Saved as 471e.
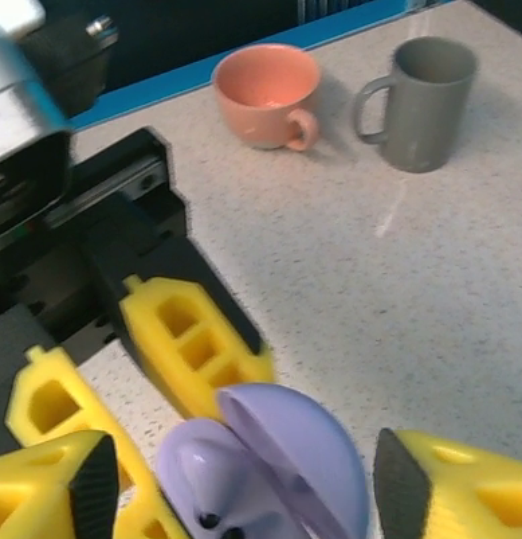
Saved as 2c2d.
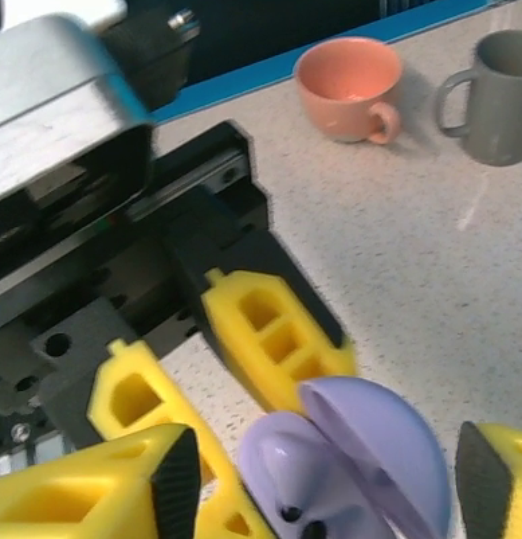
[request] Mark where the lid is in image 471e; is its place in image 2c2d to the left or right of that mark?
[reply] right
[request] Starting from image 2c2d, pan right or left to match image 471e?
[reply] right
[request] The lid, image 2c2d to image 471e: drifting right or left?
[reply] left
